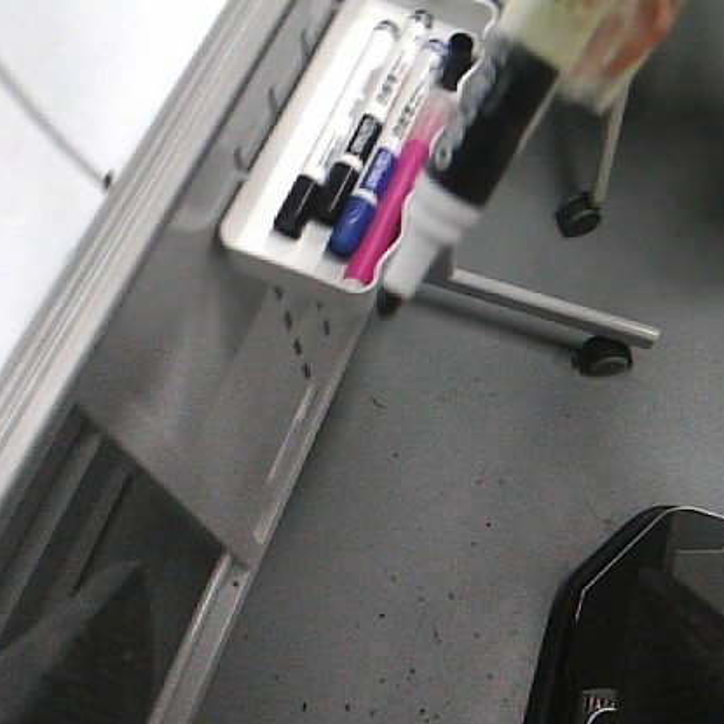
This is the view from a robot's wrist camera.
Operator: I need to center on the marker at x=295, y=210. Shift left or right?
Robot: left
